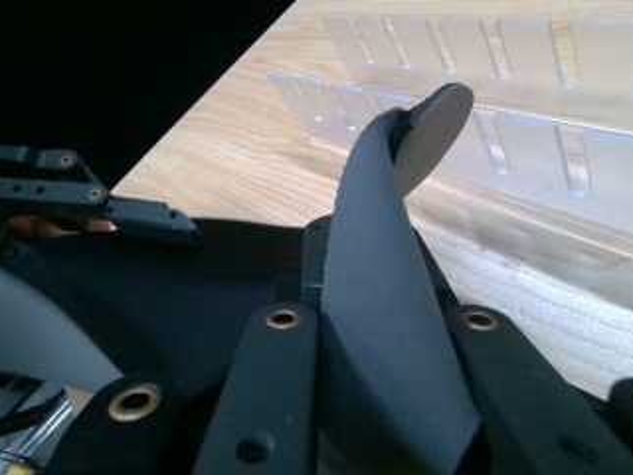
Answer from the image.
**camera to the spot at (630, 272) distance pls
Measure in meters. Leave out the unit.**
0.191

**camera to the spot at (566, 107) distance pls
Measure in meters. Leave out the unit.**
0.240

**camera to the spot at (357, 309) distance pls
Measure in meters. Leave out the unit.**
0.078

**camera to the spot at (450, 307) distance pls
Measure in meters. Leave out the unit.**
0.082

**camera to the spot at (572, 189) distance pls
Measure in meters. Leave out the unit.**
0.195

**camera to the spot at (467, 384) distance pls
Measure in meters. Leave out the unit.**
0.064

